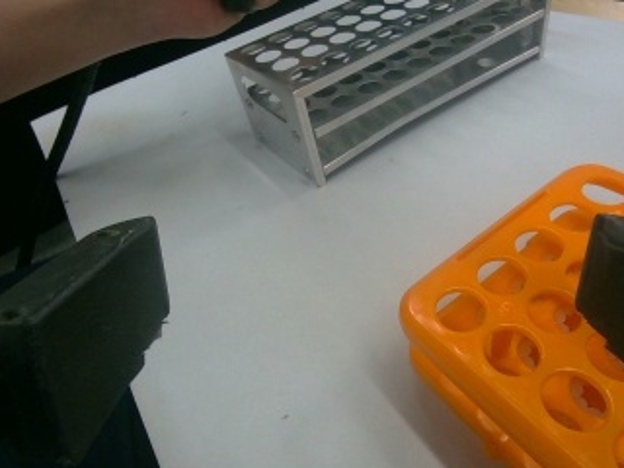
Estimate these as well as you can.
In this photo, of the surface at x=357, y=437 and the surface at x=309, y=199, the one closer to the camera is the surface at x=357, y=437.
Relative to the camera, the surface at x=515, y=426 sits at a depth of 12.3 centimeters.
In camera coordinates, the surface at x=389, y=121 has a depth of 30.4 centimeters.
